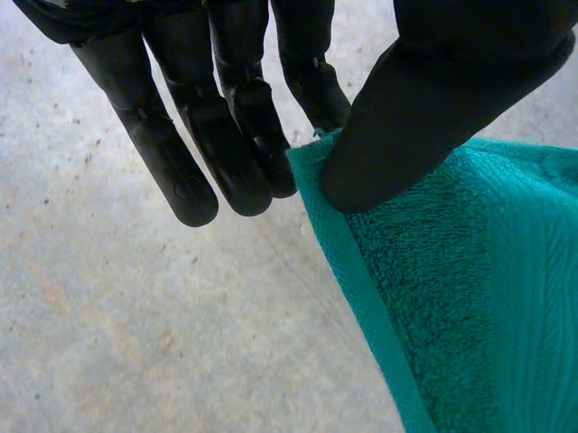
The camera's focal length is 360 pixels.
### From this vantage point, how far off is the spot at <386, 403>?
Maybe 0.606 m.

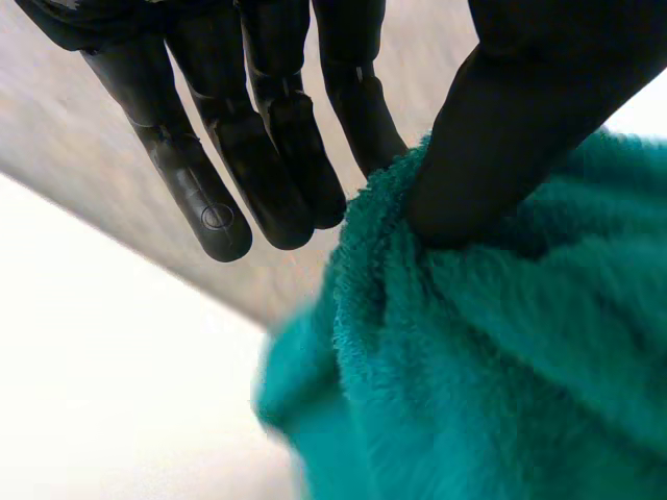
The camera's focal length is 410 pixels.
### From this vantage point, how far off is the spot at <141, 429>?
Maybe 0.468 m.

